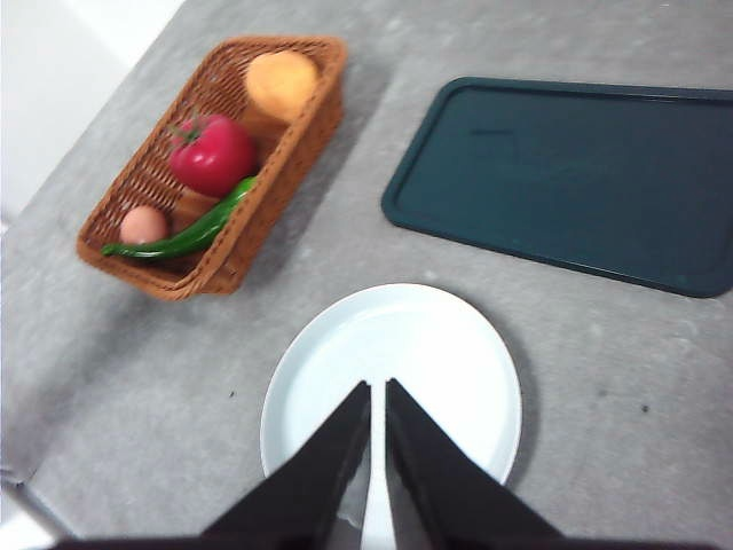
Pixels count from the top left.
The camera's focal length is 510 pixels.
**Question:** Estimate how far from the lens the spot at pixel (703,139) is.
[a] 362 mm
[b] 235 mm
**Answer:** a

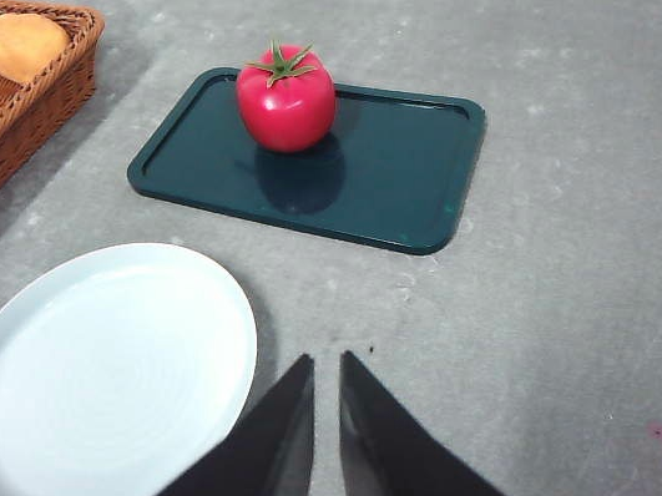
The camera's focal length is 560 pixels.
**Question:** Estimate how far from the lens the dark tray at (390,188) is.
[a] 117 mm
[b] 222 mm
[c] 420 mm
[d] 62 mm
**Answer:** c

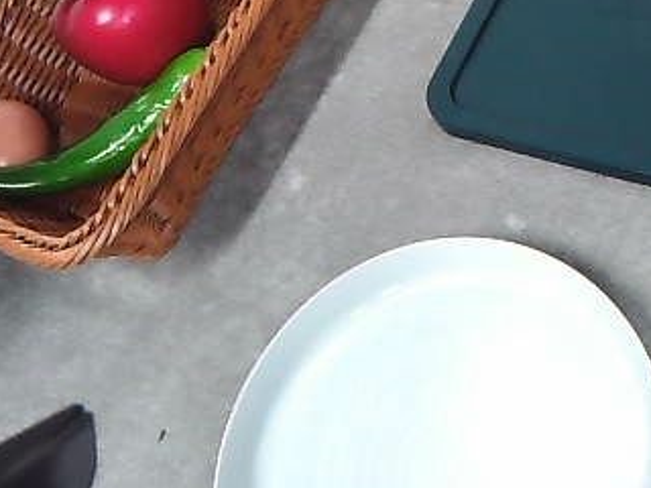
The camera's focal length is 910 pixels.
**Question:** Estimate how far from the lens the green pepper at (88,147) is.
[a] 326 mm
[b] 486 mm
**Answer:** b

